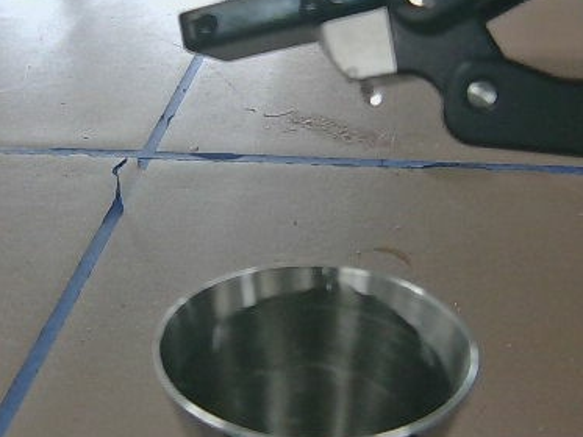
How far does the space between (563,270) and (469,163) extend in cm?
12.3

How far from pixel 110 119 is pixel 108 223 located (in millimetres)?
152

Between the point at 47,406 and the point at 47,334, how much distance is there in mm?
52

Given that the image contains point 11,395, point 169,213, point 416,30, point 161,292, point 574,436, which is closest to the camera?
point 416,30

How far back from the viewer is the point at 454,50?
12.4 centimetres

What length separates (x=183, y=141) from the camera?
56.7cm

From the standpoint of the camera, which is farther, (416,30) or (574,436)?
(574,436)

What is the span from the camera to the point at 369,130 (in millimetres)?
571

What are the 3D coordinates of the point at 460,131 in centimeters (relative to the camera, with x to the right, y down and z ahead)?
(2.8, -1.5, 12.4)

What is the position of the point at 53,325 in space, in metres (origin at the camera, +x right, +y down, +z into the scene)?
(-0.133, 0.060, 0.405)

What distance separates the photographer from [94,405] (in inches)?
14.15

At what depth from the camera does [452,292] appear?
41.9 centimetres

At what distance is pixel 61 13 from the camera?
0.816 metres

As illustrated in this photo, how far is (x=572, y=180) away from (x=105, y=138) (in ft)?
1.149

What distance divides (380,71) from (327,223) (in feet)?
1.144

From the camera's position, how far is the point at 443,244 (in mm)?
455

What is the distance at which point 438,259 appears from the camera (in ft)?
1.452

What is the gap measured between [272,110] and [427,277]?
0.236 metres

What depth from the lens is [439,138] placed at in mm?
558

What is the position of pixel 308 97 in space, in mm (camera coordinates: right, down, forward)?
(15, -104, 622)

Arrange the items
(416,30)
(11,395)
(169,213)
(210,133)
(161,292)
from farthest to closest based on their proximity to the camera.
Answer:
(210,133)
(169,213)
(161,292)
(11,395)
(416,30)

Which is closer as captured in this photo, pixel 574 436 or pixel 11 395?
pixel 574 436

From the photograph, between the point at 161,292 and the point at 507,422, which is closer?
the point at 507,422
